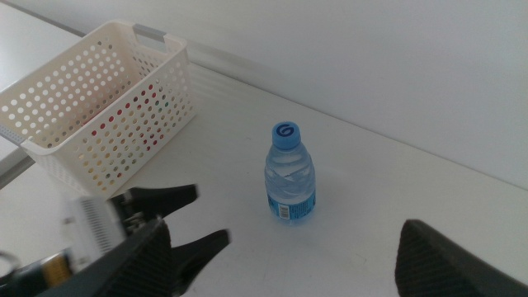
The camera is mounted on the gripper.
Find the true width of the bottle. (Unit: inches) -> 2.3 inches
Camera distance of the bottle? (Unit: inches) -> 16.9 inches
